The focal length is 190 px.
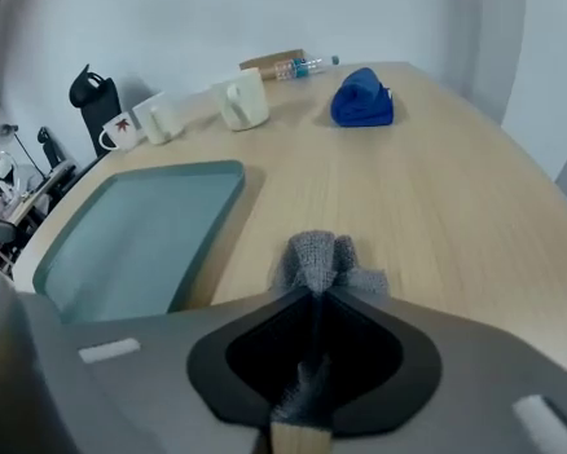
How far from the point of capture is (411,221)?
122 millimetres

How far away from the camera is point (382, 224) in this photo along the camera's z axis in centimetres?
12.8

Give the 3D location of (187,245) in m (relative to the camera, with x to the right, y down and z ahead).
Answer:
(-0.082, 0.017, 0.166)

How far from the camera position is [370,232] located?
5.03 inches

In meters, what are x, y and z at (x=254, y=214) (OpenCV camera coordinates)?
(-0.025, -0.011, 0.167)

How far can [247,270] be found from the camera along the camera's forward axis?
0.139m

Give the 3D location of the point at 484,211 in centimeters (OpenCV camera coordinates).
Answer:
(15.3, -0.5, 10.2)

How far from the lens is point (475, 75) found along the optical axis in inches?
15.73

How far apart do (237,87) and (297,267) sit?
27.9 cm

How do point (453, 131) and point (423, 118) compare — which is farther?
point (423, 118)

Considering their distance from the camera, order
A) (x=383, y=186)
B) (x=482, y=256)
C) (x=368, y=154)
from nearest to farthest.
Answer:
(x=482, y=256) < (x=383, y=186) < (x=368, y=154)

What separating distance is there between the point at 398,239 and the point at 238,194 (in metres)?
0.146

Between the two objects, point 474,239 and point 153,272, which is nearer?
point 474,239

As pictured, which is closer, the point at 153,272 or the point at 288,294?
the point at 288,294

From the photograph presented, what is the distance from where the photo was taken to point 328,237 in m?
0.121

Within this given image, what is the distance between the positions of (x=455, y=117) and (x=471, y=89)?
72.0 centimetres

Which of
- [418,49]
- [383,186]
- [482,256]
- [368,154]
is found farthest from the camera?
[418,49]

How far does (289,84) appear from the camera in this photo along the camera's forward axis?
1.499 ft

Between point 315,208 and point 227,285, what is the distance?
86 millimetres

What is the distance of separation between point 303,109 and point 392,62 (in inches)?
22.09

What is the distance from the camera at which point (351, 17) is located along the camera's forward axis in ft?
1.410

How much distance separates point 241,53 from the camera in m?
0.647

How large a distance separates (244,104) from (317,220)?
245 mm
